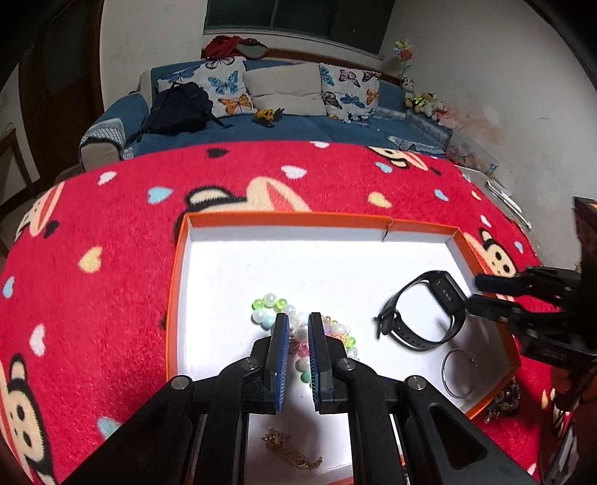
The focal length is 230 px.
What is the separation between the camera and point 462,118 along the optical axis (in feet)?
4.471

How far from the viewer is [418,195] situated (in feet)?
1.007

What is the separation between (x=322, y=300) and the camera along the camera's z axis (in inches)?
6.68

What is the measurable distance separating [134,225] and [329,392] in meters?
0.220

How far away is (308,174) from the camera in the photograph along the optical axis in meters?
0.275

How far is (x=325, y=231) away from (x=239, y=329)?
109 mm

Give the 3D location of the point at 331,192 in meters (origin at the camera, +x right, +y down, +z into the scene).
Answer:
(0.038, -0.079, 0.260)

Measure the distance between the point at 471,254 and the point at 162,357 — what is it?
12.55 inches

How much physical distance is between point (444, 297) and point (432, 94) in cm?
241.5

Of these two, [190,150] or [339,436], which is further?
[190,150]

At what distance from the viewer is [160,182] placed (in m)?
0.223

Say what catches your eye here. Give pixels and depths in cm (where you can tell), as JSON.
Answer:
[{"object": "black backpack", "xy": [179, 108], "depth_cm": 88.2}, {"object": "yellow toy truck", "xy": [267, 115], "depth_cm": 113.4}, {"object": "red fleece blanket", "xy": [93, 298]}, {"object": "thin clear bangle", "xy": [457, 373]}, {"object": "black smart band", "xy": [421, 313]}, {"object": "tangled gold chain", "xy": [274, 440]}]

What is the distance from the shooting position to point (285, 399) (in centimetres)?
12.2

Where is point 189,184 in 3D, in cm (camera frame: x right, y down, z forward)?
(-12.3, -8.4, 22.7)

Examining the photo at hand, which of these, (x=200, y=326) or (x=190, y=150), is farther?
(x=190, y=150)

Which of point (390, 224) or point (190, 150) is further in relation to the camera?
point (190, 150)

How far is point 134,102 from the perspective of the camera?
0.834 meters

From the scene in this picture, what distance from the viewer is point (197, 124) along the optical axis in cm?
92.9
